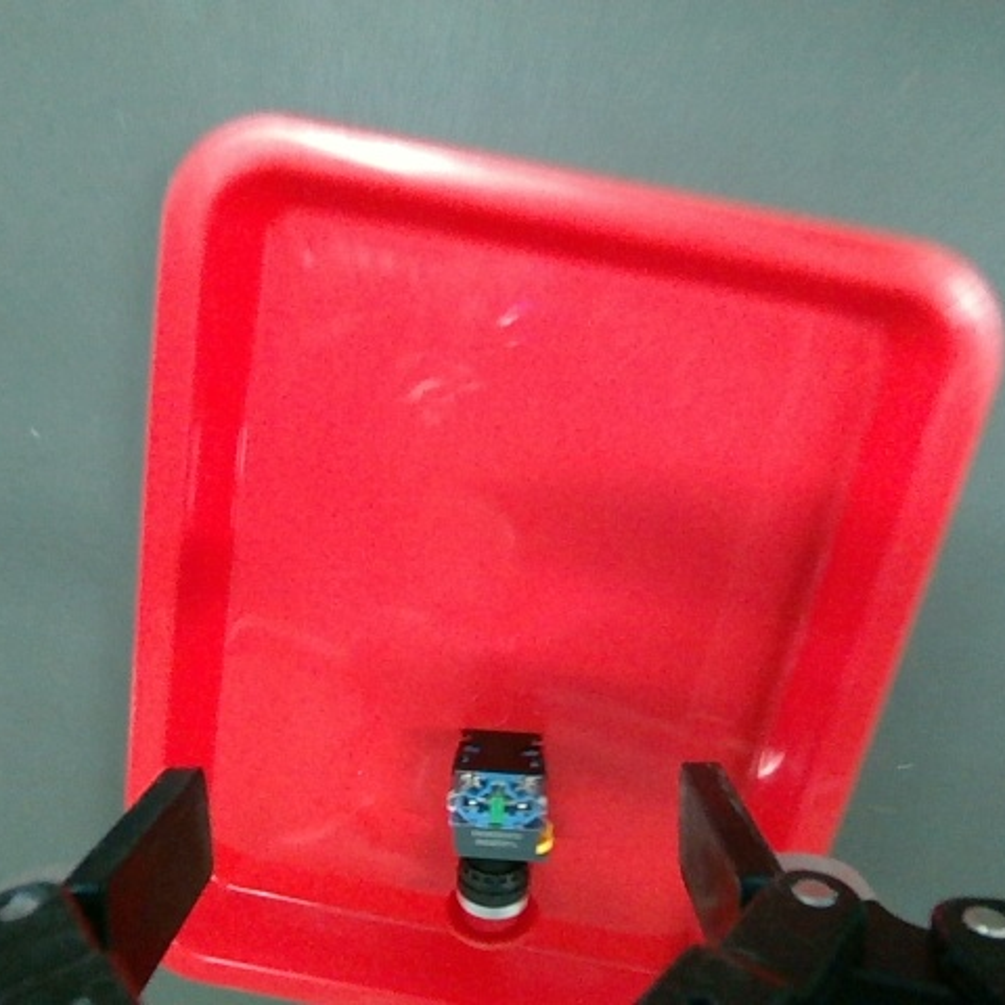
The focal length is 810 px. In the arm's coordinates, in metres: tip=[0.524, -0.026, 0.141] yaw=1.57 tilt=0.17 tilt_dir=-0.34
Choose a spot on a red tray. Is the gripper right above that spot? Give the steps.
Red tray: at (587, 461)
Spot straight below the gripper: (493, 577)
Offset right in the image ~ 0.035 m
Offset up in the image ~ 0.044 m
Image right, in the arm's axes = (cos(yaw), sin(yaw)) = (cos(1.57), sin(1.57)) = (0.001, 1.000)
Image up, in the arm's axes = (-sin(yaw), cos(yaw)) = (-1.000, 0.001)
Move = offset right * image right + offset up * image up = 0.035 * (0.001, 1.000) + 0.044 * (-1.000, 0.001) = (-0.044, 0.035) m
Target = tip + move = (0.524, -0.026) + (-0.044, 0.035) = (0.480, 0.009) m
Distance to move = sqrt((-0.044)**2 + 0.035**2) = 0.056 m
Lined up (within 0.02 m)? 0.056 >= 0.02, so no
